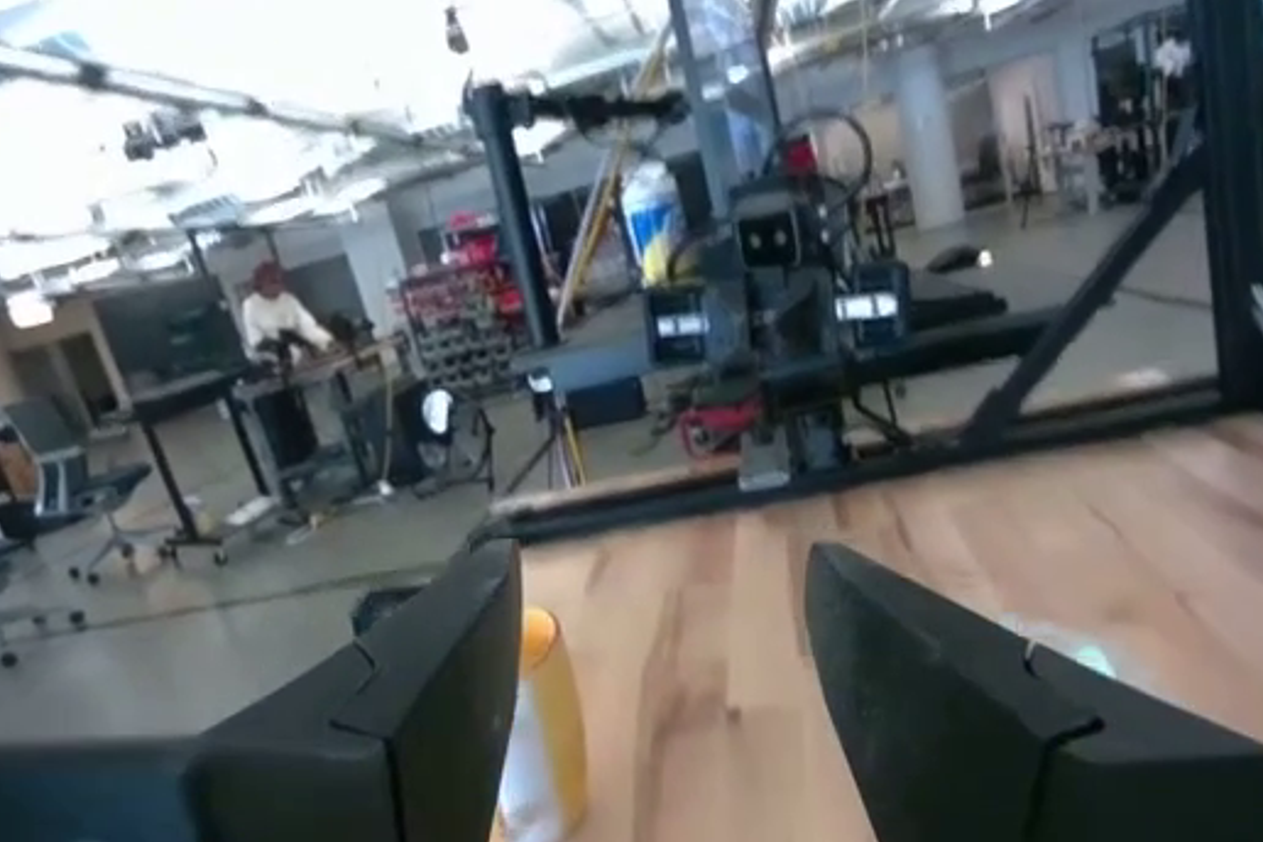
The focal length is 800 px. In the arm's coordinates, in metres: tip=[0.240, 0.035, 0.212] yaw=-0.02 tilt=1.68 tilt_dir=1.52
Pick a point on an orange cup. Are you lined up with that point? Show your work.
Orange cup: at (539, 723)
Spot straight below the gripper: below the image
Offset right in the image ≈ -0.084 m
Offset up in the image ≈ 0.244 m
Image right, in the arm's axes = (cos(yaw), sin(yaw)) = (cos(-0.02), sin(-0.02)) = (1.000, -0.020)
Image up, in the arm's axes = (-sin(yaw), cos(yaw)) = (0.020, 1.000)
Move = offset right * image right + offset up * image up = -0.084 * (1.000, -0.020) + 0.244 * (0.020, 1.000) = (-0.079, 0.246) m
Target = tip + move = (0.240, 0.035) + (-0.079, 0.246) = (0.161, 0.281) m
Distance to move = sqrt((-0.079)^2 + 0.246^2) = 0.258 m
Lined up (within 0.02 m)? 0.258 >= 0.02, so no
